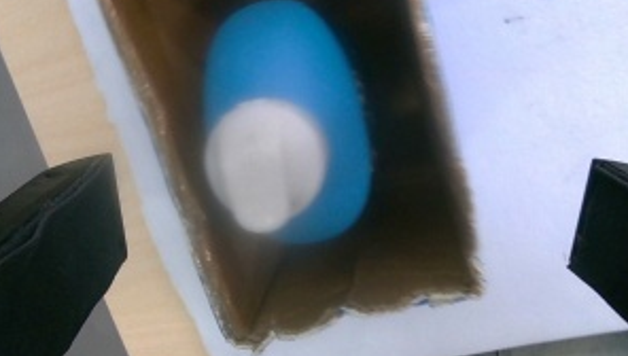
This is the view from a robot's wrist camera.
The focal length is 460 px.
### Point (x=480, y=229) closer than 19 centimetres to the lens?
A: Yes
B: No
B

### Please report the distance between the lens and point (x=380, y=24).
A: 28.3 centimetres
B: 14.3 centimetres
A

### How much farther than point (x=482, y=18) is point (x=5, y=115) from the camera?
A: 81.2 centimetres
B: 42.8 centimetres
A

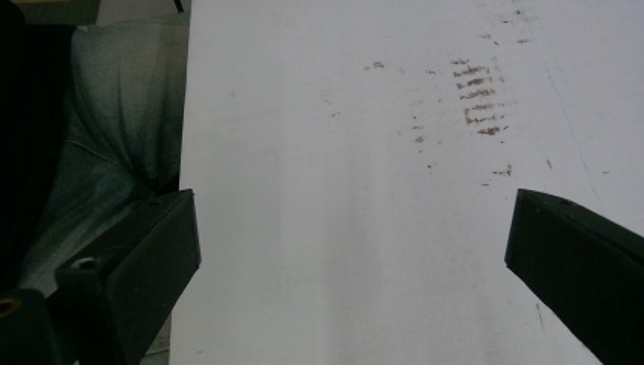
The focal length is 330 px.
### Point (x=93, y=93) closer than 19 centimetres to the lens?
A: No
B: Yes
A

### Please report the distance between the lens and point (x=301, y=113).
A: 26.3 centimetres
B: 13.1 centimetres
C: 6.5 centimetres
A

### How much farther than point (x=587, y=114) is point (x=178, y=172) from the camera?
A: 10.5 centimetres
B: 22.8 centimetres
B

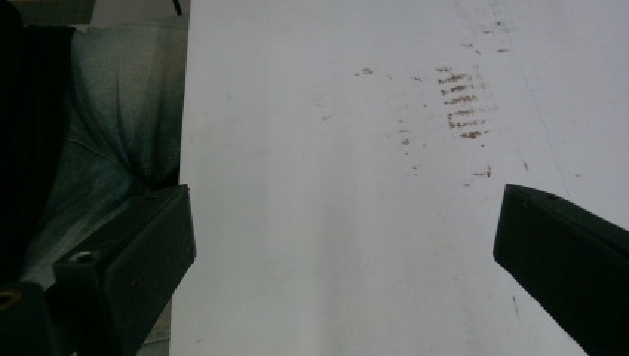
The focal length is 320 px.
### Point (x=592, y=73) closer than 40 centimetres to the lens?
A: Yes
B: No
A

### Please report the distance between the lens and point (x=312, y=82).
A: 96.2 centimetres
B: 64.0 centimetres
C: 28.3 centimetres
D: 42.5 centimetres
C

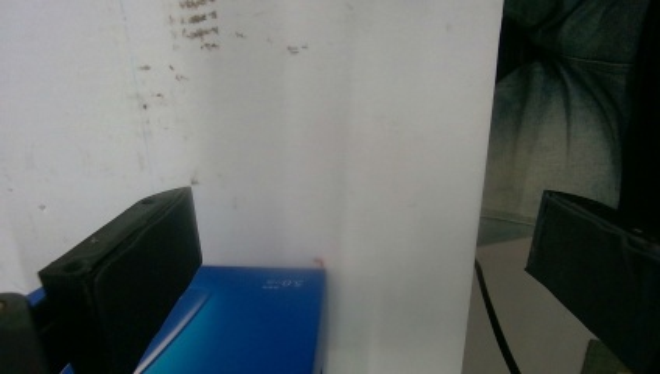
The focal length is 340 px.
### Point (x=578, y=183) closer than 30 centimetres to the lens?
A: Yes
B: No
B

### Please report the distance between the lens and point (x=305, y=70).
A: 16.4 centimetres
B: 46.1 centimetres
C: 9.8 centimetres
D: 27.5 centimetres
D

